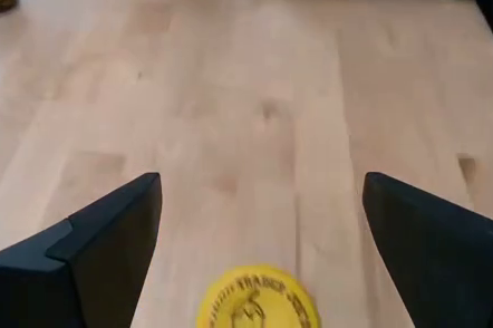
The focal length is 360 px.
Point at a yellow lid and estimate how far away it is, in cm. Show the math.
Pixel: (258, 298)
Endpoints: (205, 296), (308, 296)
Apparent size = 308 - 205 = 103 px
Real size ≈ 3.9 cm
Depth = focal length * real size / apparent size = 360 * 3.9 / 103 = 13.6 cm
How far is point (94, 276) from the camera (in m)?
0.065
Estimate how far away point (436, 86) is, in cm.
36.3
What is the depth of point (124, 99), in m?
0.339
